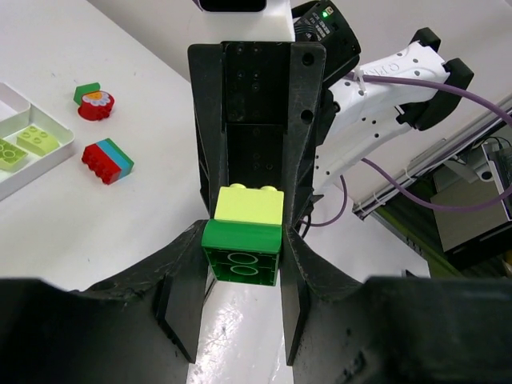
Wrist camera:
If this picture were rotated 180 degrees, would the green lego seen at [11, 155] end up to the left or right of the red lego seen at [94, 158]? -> right
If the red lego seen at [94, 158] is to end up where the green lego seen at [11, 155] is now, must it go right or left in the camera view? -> left
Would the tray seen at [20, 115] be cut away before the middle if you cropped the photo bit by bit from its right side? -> no
